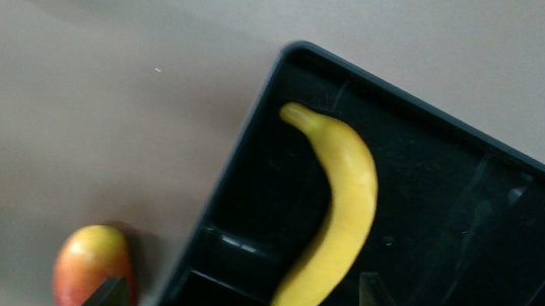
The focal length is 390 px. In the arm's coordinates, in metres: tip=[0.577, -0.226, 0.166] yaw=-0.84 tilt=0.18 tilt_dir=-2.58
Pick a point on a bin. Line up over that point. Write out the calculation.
Bin: at (450, 192)
Going straight down, the gripper lands at: (265, 153)
Offset right in the picture ≈ 0.158 m
Offset up in the picture ≈ -0.036 m
Picture right, in the arm's axes = (cos(yaw), sin(yaw)) = (cos(-0.84), sin(-0.84)) = (0.667, -0.745)
Picture up, in the arm's axes = (-sin(yaw), cos(yaw)) = (0.745, 0.667)
Move = offset right × picture right + offset up × picture up = 0.158 × (0.667, -0.745) + (-0.036) × (0.745, 0.667) = (0.079, -0.142) m
New position = tip + move = (0.577, -0.226) + (0.079, -0.142) = (0.656, -0.368) m
Length of the move = √(0.079² + (-0.142)²) = 0.162 m
Lined up before moving (within 0.02 m)? 0.162 ≥ 0.02, so no
